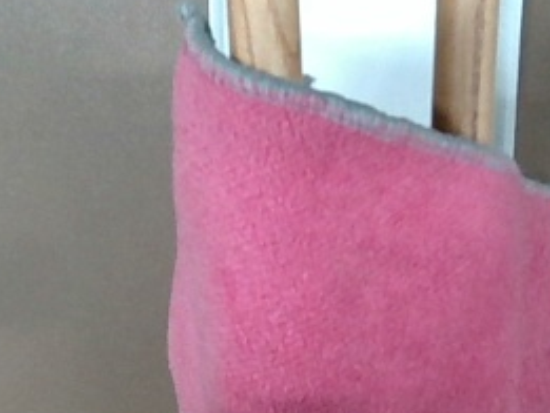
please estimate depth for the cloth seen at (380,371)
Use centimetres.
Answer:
18.0 cm.
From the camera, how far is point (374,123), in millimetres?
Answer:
163 mm.
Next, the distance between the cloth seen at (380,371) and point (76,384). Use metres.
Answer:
0.189 m.
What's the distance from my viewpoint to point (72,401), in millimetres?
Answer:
336 mm.
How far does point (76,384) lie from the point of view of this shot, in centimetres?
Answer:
33.4 cm.
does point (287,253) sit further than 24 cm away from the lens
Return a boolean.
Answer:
False
